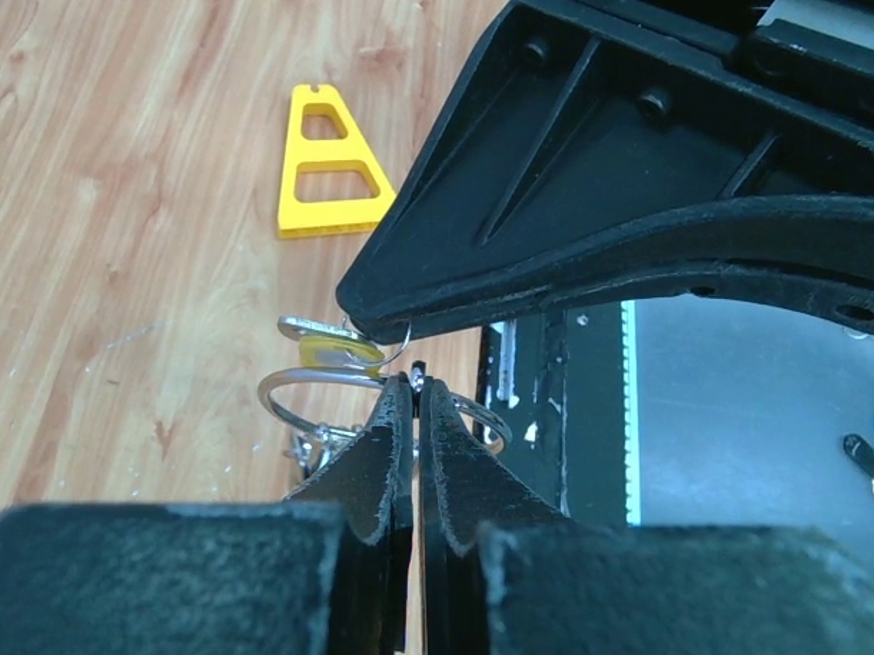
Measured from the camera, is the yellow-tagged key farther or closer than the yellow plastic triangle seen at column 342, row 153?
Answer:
Closer
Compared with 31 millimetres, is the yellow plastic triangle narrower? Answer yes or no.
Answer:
No
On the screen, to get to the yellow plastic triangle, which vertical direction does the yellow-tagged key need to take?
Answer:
Up
